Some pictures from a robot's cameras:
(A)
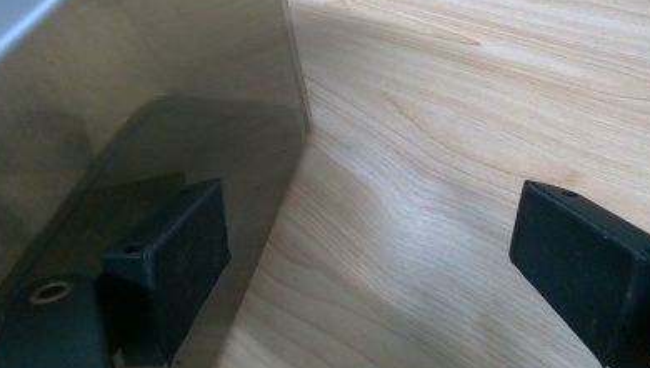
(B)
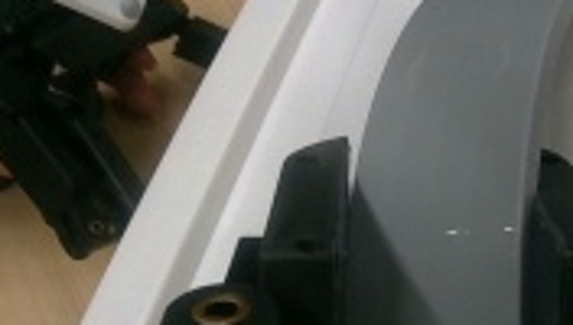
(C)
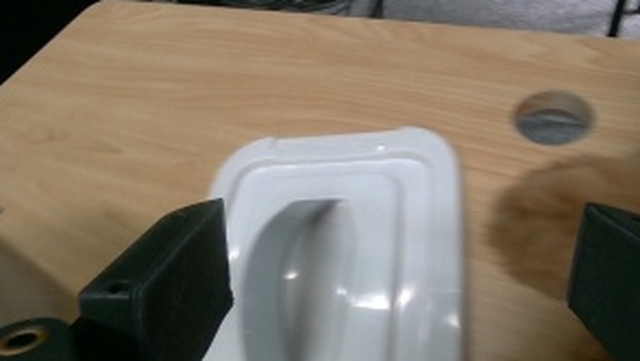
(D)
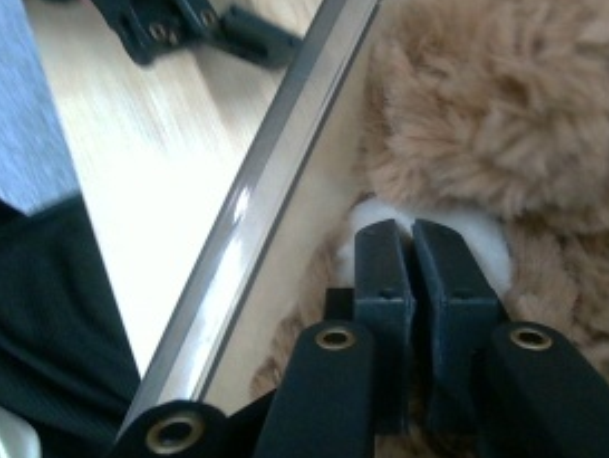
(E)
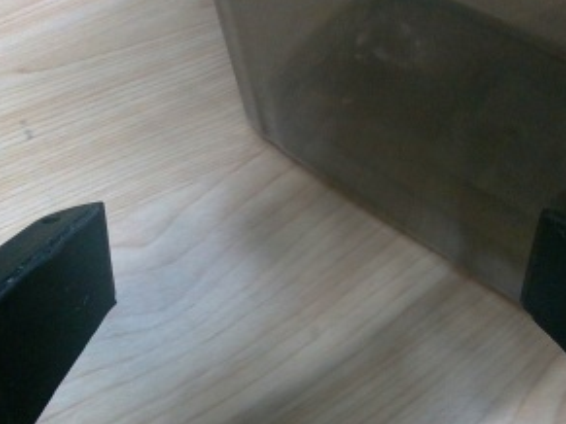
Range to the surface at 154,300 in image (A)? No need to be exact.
Close to 66 millimeters.

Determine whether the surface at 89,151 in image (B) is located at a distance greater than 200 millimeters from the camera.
yep

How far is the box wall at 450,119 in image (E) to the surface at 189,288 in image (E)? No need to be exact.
That's roughly 100 millimeters.

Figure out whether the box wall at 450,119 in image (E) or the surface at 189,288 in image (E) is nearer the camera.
Looks like the box wall at 450,119 in image (E).

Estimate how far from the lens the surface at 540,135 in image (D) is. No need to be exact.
It's 92 millimeters away.

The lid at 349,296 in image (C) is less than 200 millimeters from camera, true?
nope

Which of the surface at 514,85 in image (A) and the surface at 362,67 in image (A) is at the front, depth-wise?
The surface at 514,85 in image (A), I think.

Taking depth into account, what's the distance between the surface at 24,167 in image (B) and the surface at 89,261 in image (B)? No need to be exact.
That's roughly 66 millimeters.

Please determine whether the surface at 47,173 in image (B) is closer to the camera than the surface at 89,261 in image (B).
yep

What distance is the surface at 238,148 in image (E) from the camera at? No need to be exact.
It's 172 millimeters away.

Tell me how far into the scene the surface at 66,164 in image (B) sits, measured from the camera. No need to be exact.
I'd estimate 269 millimeters.

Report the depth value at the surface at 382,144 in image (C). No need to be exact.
328 millimeters, roughly.

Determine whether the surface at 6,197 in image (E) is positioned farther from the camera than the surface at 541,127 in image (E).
yep

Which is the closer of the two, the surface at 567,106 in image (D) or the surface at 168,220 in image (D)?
The surface at 567,106 in image (D) is closer to the camera.

